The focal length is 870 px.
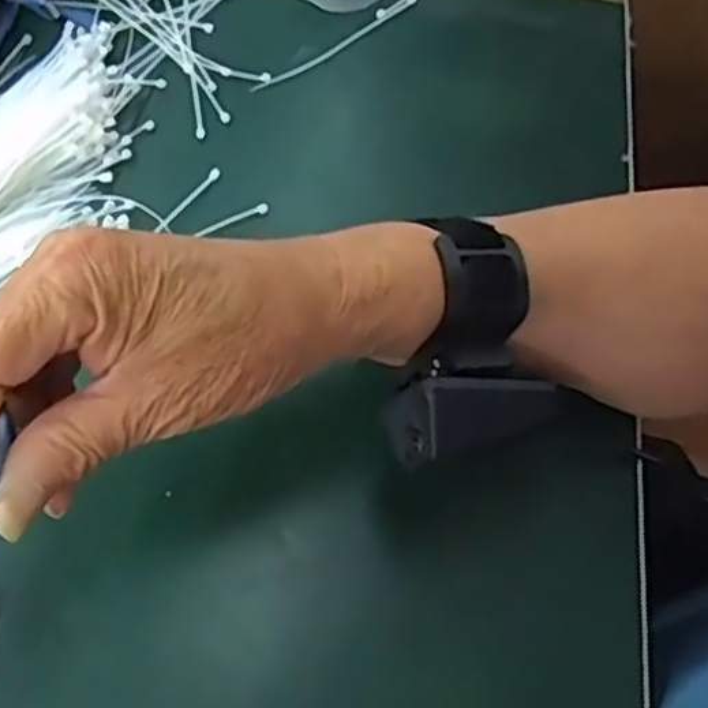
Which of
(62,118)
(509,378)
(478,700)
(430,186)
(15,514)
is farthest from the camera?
(430,186)

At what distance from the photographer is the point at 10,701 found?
0.334 meters

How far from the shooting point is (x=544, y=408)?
1.155 ft

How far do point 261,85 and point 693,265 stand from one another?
241 mm

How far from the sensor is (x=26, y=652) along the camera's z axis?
0.342 m

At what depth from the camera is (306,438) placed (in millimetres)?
384

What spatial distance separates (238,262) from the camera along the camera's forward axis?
0.275 meters

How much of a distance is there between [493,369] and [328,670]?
5.79 inches

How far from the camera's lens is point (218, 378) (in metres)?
0.271

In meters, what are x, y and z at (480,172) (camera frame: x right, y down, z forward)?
(0.067, -0.097, 0.463)

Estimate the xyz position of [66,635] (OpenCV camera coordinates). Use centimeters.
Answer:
(-11.5, 11.1, 35.1)

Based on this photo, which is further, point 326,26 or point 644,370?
point 326,26

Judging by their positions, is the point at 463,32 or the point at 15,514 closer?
the point at 15,514

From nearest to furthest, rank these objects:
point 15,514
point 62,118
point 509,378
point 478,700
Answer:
point 15,514
point 509,378
point 478,700
point 62,118

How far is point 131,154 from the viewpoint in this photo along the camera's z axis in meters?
0.435

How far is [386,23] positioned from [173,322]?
296mm

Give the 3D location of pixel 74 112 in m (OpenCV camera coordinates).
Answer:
(-0.140, -0.121, 0.416)

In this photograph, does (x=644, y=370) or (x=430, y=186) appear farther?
(x=430, y=186)

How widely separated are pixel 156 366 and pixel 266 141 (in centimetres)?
22.0

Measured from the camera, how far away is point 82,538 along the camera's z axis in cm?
36.1

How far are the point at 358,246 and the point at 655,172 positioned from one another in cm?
95.5

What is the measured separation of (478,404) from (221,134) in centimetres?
21.1

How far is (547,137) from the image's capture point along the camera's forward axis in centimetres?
47.2
